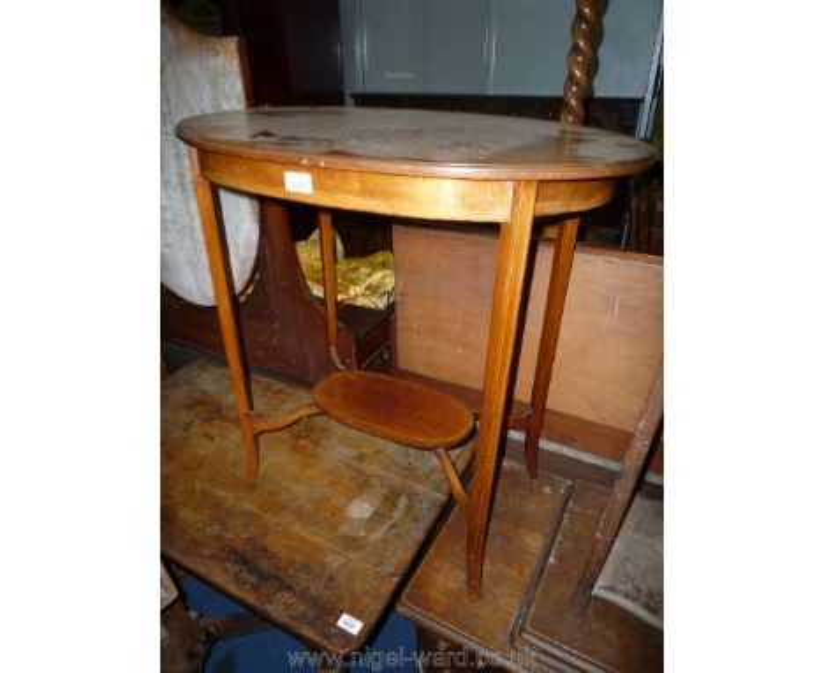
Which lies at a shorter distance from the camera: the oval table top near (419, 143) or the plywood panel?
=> The oval table top is closer to the camera.
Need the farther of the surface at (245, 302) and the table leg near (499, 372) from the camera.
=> the surface at (245, 302)
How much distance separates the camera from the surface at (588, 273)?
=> I'd estimate 43 in.
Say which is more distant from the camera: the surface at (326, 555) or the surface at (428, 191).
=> It's the surface at (326, 555).
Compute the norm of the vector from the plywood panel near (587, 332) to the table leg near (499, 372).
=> About 17 in.
